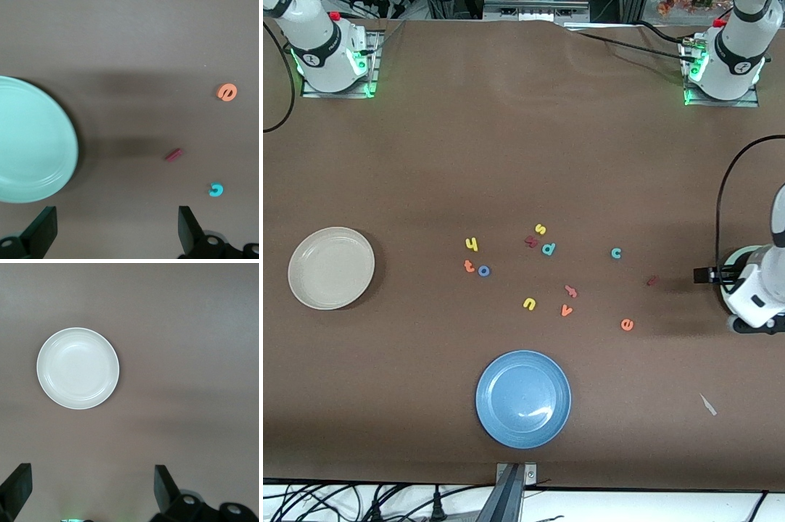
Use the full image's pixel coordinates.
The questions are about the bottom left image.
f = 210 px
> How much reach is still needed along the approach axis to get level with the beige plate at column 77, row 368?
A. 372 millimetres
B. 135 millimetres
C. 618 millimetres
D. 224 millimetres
A. 372 millimetres
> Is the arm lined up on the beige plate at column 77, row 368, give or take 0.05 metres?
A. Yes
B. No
B. No
